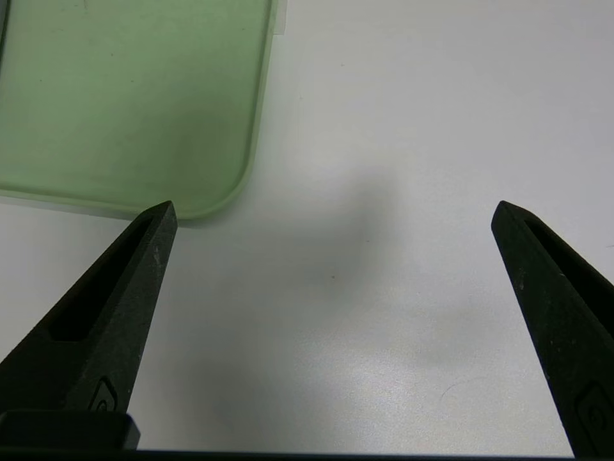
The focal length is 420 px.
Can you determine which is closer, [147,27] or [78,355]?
[78,355]

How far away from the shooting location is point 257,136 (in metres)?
0.221

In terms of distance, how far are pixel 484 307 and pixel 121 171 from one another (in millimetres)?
202

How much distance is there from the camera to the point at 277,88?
22.7 cm

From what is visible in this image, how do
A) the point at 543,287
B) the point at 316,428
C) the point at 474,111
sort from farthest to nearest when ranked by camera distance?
the point at 474,111
the point at 316,428
the point at 543,287

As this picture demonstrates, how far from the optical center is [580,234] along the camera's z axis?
220mm

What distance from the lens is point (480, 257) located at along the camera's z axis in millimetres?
218

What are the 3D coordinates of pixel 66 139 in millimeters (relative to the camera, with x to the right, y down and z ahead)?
(-129, -49, 219)

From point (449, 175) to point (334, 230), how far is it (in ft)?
0.223

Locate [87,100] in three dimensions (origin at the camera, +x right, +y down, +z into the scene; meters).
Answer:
(-0.119, -0.070, 0.222)

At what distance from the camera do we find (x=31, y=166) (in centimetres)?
21.7

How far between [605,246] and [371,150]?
0.132 metres

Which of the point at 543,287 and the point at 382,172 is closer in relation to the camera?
the point at 543,287

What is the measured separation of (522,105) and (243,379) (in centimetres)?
20.8

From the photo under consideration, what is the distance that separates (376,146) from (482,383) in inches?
5.26

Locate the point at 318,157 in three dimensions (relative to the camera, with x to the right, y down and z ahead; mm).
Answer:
(6, -39, 223)

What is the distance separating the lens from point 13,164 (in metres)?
0.217

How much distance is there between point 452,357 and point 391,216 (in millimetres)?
78

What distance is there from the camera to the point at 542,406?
20.9 centimetres

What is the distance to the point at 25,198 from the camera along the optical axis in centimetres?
21.3

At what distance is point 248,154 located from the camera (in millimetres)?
220

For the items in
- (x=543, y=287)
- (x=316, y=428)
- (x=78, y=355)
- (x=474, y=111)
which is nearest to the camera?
(x=78, y=355)

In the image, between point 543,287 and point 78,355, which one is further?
point 543,287
